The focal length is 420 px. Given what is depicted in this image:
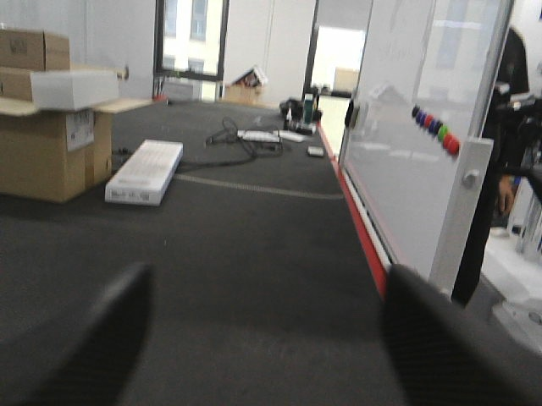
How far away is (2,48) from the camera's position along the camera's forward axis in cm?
100.5

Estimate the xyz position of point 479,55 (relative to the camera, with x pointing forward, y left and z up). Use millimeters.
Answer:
(619, -304, 197)

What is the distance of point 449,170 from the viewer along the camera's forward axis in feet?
2.20

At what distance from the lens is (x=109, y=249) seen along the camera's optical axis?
0.88m

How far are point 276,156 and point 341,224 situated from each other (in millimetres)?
748

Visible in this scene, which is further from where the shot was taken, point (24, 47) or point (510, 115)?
point (510, 115)

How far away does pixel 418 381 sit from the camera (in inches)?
4.00

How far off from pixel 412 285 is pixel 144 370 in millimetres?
548

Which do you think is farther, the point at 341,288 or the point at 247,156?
the point at 247,156

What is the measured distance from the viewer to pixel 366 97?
4.928ft

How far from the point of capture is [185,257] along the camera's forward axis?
34.50 inches

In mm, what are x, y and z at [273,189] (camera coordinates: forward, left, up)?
(1386, -8, -1)

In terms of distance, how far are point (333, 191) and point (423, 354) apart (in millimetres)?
1351

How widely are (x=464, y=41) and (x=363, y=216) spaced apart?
652mm

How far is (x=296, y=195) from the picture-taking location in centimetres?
135.6

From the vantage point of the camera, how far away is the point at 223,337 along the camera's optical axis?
651 millimetres

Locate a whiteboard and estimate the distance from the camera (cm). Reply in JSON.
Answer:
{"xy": [415, 135], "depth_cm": 87.7}

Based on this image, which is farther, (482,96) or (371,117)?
(371,117)
